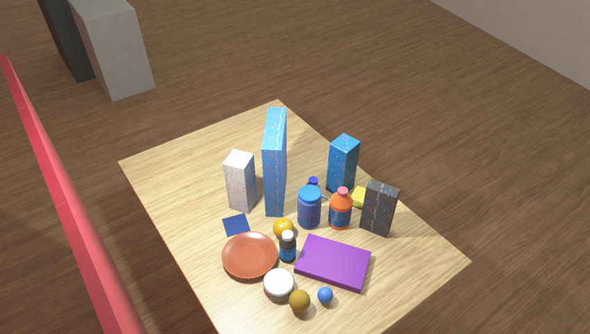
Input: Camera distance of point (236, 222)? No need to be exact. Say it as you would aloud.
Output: one hundred twenty-nine centimetres
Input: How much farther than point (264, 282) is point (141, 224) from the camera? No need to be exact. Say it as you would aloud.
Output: ninety-seven centimetres
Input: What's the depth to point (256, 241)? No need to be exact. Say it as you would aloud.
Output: one hundred twenty-three centimetres
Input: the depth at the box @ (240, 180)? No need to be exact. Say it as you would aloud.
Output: one hundred twenty-two centimetres
